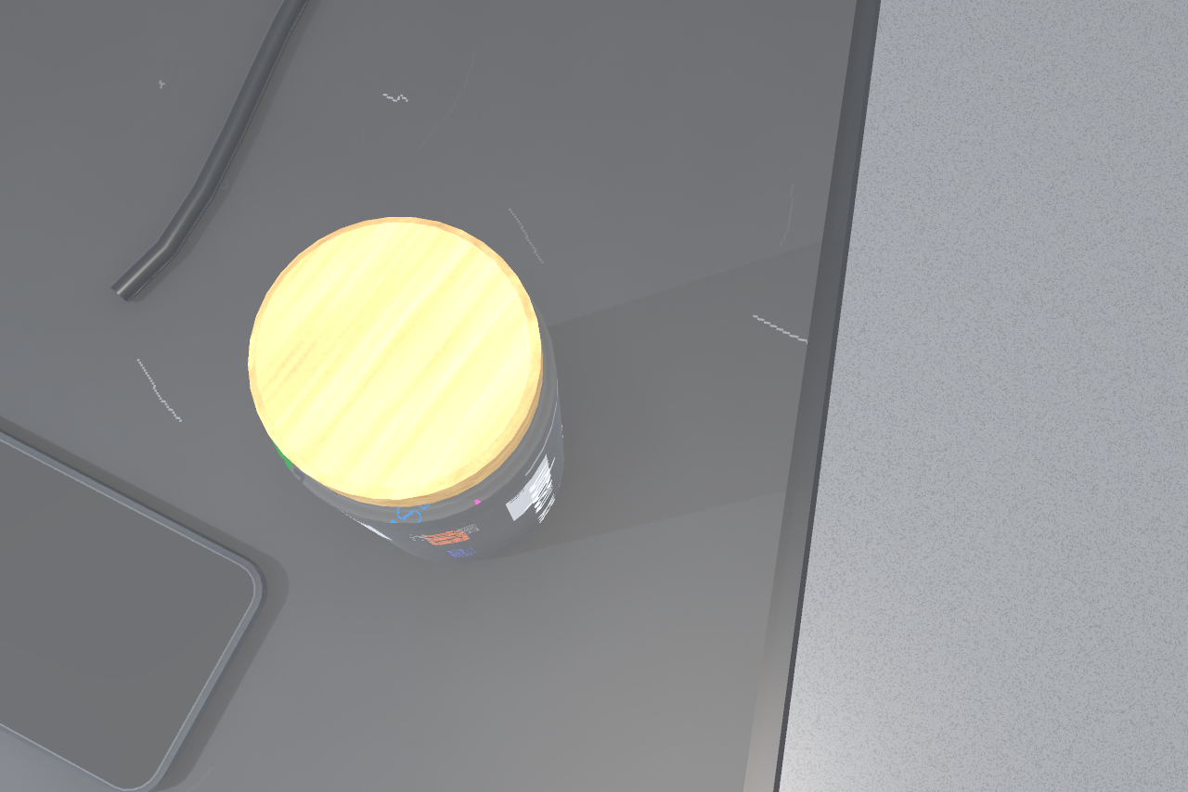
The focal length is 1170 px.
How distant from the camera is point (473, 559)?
0.331 m

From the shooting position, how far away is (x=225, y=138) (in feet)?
1.198

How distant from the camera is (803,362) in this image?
1.172 ft

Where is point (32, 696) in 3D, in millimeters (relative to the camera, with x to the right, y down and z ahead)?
(-157, 84, 325)

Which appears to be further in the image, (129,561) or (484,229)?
(484,229)

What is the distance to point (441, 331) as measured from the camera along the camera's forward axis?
229mm

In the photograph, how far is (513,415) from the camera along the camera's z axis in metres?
0.226

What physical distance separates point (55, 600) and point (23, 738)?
0.125 ft

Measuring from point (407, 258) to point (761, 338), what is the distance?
6.09 inches

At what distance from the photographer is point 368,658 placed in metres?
0.336

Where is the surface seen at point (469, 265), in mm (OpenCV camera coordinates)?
(-25, -26, 232)

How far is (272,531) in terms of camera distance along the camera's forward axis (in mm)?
344

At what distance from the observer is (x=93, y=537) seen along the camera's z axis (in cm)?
33.5

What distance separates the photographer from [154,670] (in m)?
0.327

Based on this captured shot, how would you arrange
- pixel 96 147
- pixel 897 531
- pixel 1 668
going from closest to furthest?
pixel 1 668, pixel 96 147, pixel 897 531

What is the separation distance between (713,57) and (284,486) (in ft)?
0.632

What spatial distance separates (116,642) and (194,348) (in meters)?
0.090

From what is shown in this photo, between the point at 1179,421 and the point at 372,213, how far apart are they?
887 mm

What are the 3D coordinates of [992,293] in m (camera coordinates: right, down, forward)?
(0.360, -0.093, 1.054)

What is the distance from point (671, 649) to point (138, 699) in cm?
15.0

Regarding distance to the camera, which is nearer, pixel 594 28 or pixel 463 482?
pixel 463 482

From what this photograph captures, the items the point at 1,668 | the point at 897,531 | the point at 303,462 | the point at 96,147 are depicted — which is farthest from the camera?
the point at 897,531

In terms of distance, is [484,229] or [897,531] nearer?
[484,229]
